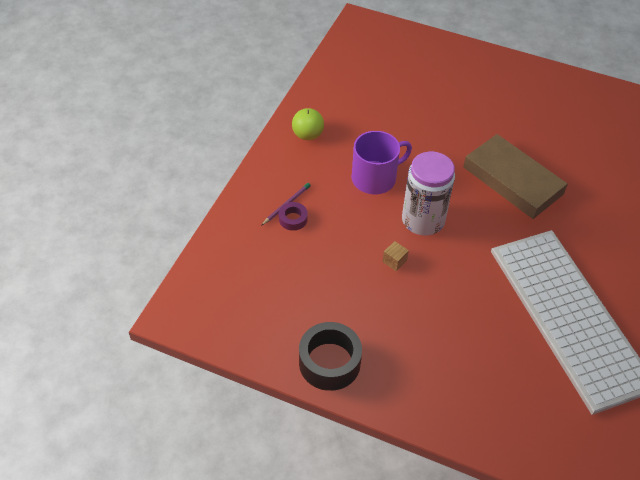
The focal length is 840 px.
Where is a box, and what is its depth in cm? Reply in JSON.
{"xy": [515, 176], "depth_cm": 166.9}
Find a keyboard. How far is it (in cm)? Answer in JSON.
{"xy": [572, 320], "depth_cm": 148.5}
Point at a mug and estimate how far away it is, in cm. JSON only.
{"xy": [377, 152], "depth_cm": 170.6}
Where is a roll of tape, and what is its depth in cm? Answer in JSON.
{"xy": [335, 337], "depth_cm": 144.7}
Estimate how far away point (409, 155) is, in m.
1.696
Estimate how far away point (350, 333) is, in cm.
142.4
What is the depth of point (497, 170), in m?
1.678
